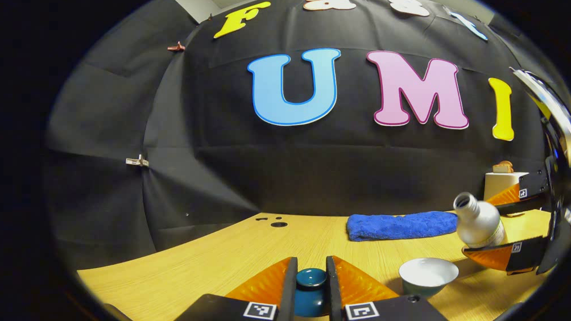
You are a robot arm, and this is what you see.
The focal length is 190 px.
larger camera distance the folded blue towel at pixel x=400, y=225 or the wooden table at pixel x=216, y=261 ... folded blue towel
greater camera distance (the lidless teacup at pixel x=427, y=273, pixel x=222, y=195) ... pixel x=222, y=195
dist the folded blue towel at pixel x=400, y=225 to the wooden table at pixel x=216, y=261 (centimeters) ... 46.5
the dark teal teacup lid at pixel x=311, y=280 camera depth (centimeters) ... 10.1
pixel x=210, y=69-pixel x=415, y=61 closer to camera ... pixel x=415, y=61
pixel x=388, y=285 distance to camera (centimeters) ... 17.4
